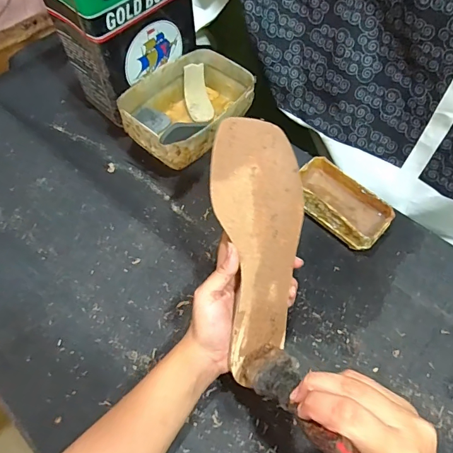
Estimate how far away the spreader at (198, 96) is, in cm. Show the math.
Endpoints: (189, 64), (203, 123)
Actual span: about 9.4 cm
Span in pixels = sqrt((203 - 189)^2 + (123 - 64)^2) = 61 px
Focal length: about 390 px
Distance from the camera = focal length * actual span / span in pixels = 390 * 9.4 / 61 = 60.1 cm
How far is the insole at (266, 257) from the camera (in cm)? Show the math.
Endpoints: (218, 127), (247, 387)
Actual span: about 24.1 cm
Span in pixels = sqrt((247 - 218)^2 + (387 - 127)^2) = 262 px
Distance from the camera = focal length * actual span / span in pixels = 390 * 24.1 / 262 = 35.9 cm
